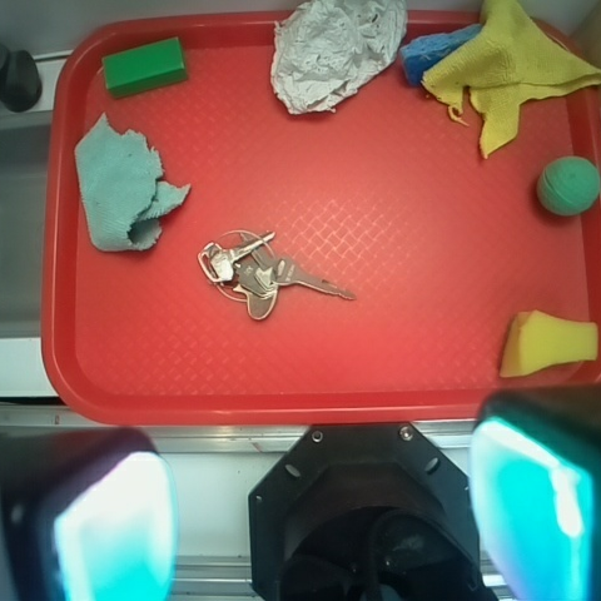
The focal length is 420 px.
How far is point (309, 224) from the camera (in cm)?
30.3
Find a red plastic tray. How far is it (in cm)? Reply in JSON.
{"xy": [323, 374], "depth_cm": 29.8}
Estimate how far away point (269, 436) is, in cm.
30.5
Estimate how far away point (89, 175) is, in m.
0.305
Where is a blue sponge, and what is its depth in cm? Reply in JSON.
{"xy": [433, 50], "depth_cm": 28.4}
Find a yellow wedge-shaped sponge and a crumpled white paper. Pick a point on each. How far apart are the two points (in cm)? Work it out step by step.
Yellow wedge-shaped sponge: pixel (547, 344), depth ~ 28.3 cm
Crumpled white paper: pixel (333, 50), depth ~ 27.9 cm
Gap across the image ~ 25.3 cm
Depth gap = 28.3 - 27.9 = 0.4 cm
Total distance = sqrt(gap across the image**2 + depth gap**2) = sqrt(25.3**2 + 0.4**2) = 25.3 cm
